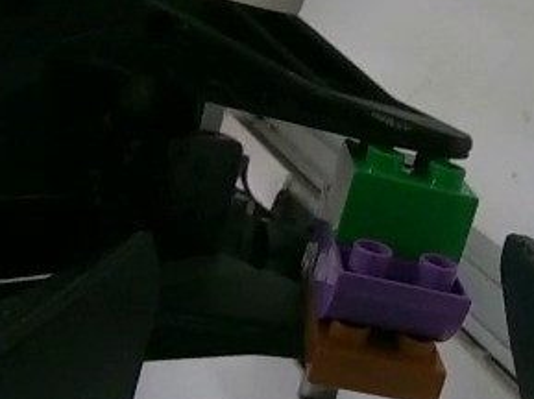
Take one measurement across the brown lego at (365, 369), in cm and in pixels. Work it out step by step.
Actual size ≈ 1.4 cm
Endpoints: (358, 391), (379, 332)
Apparent size = √((379 - 358)² + (391 - 332)²) = 63 px
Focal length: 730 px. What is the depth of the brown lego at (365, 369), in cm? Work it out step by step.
Depth = focal length × actual size / apparent size = 730 × 1.4 / 63 = 16.2 cm
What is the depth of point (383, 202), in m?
0.167
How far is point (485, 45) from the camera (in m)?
0.540
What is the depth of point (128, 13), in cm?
16.5
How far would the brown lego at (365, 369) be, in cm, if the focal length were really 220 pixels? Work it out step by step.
Depth = focal length × actual size / apparent size = 220 × 1.4 / 63 = 4.9 cm
